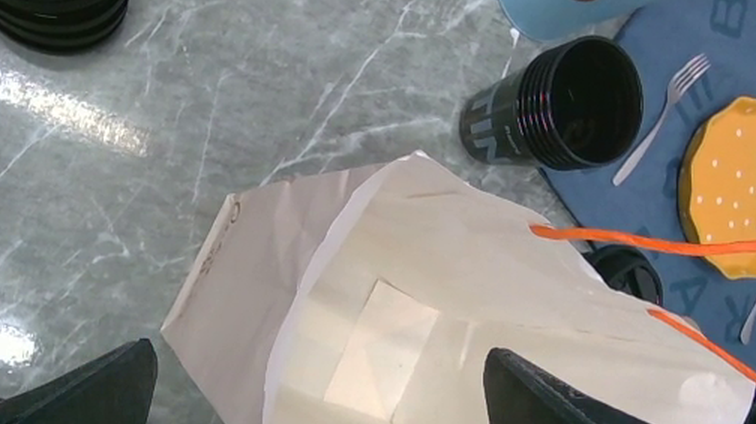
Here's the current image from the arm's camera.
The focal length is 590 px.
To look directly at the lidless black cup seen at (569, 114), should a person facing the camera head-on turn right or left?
left
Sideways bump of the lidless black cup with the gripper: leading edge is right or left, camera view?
right
